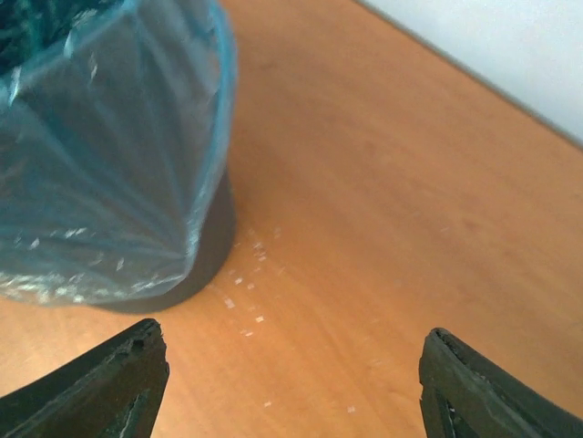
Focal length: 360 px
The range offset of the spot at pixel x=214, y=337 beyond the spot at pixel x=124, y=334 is 10.4 inches.
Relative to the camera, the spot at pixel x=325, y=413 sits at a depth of 12.5 inches.
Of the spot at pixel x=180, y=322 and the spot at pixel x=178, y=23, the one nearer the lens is the spot at pixel x=178, y=23.
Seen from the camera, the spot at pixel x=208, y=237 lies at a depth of 13.0 inches.
